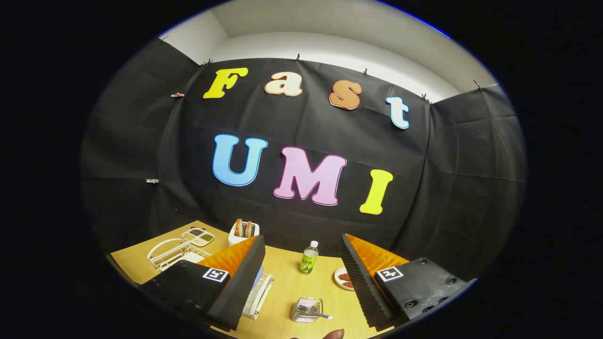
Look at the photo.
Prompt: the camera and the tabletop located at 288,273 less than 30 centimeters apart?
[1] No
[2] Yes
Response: 1

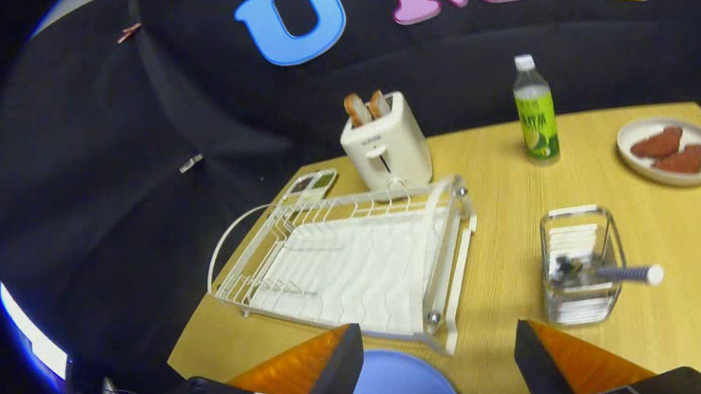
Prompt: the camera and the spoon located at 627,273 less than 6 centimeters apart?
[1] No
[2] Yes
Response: 1

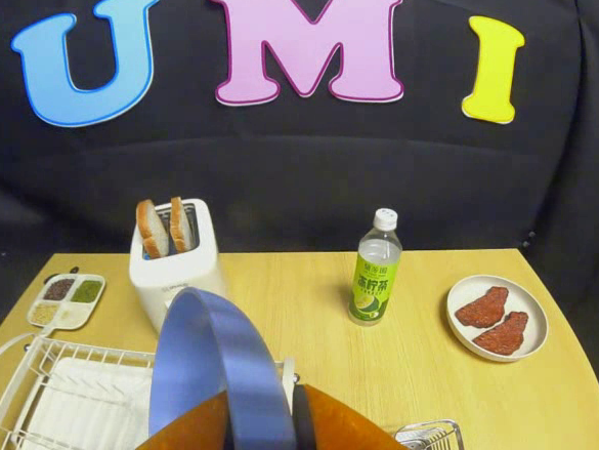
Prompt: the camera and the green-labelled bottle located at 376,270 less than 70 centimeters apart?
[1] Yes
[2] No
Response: 1

